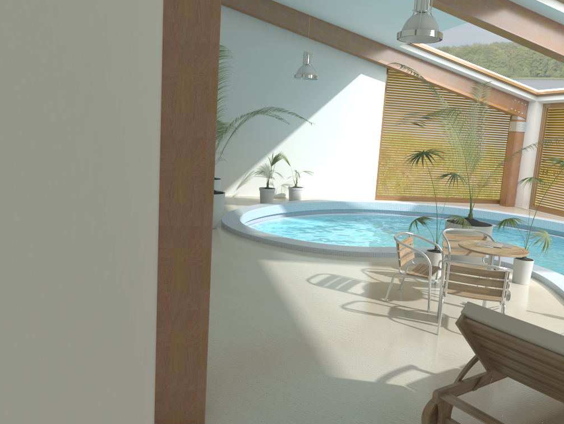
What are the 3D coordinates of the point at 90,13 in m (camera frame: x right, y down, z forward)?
(-0.15, -0.16, 0.40)

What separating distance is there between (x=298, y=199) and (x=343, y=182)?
158 centimetres

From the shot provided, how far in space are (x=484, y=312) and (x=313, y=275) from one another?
11.8 feet

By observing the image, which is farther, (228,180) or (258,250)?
(228,180)

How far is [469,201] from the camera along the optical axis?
15.0 meters

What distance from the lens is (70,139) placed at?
1.10 feet

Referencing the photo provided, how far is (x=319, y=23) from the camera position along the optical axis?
1270cm

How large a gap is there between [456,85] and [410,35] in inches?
358

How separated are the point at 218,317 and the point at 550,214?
1190 centimetres

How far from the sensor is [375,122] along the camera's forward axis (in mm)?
13789

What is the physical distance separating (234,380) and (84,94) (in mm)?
3494

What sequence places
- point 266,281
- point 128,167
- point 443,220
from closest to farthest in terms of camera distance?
point 128,167 → point 266,281 → point 443,220

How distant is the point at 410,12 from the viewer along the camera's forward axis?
33.7 ft

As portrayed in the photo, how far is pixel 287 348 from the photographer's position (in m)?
4.21

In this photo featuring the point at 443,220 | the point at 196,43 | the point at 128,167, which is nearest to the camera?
the point at 128,167

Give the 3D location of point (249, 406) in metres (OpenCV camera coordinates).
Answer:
(-0.22, 1.28, 3.29)

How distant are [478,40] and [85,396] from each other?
21.6 m

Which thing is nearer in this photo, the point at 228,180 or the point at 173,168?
the point at 173,168

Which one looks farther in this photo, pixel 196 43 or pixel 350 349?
pixel 350 349

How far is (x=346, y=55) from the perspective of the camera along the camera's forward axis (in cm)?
1331

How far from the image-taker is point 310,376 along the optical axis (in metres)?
3.74

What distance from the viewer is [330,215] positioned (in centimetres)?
1278

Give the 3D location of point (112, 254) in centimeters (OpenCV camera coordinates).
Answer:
(-20, 5, 60)
